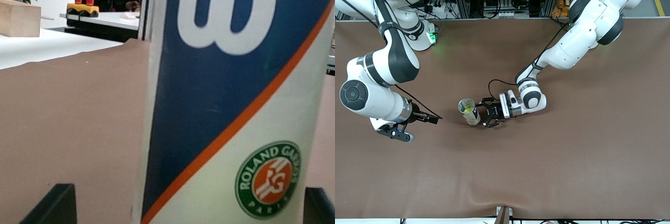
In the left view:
lateral correction for the can near (231,107): right
wrist image vertical delta from the gripper axis to the can near (231,107): 50 mm up
